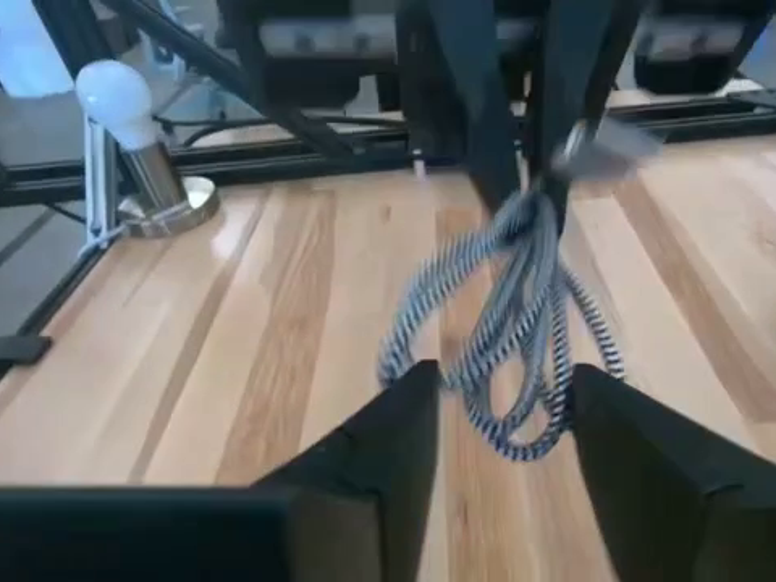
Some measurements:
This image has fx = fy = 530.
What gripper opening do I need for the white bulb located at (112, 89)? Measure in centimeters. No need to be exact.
6 cm
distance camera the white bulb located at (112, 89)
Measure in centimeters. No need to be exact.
47 cm
